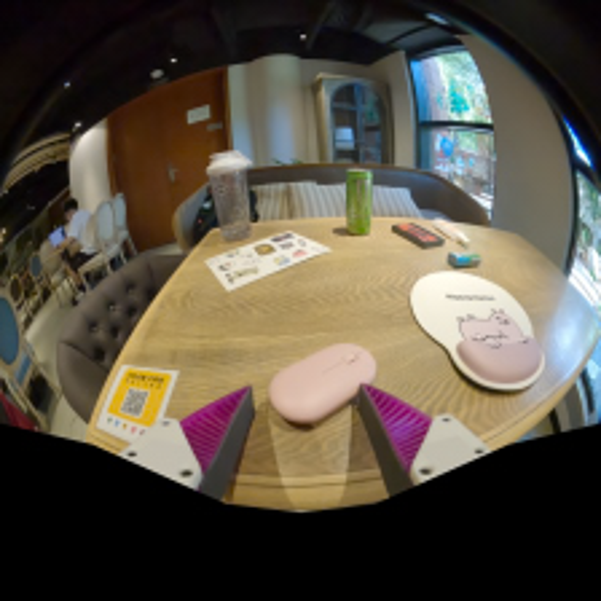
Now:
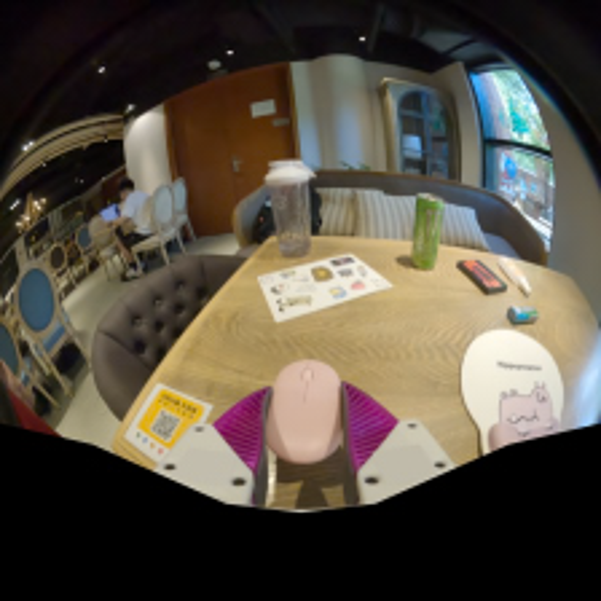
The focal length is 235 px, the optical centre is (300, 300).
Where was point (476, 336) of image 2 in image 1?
[419, 278]
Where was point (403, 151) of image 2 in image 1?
[336, 143]
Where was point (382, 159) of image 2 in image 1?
[314, 152]
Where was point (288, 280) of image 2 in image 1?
[234, 258]
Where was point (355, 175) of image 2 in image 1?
[288, 169]
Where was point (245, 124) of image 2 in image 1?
[181, 132]
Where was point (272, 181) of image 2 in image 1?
[213, 170]
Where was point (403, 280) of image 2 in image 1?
[341, 245]
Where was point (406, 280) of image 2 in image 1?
[344, 244]
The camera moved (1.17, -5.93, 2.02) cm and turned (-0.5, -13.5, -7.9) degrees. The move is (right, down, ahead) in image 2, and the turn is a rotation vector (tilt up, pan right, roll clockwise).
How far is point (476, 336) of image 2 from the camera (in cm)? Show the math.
Same point in image 1: (419, 278)
Lens distortion: too large to triangulate
Depth ~ 27.0 cm
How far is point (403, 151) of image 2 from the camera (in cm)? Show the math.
Same point in image 1: (336, 143)
Lens distortion: too large to triangulate
Depth ~ 192.2 cm
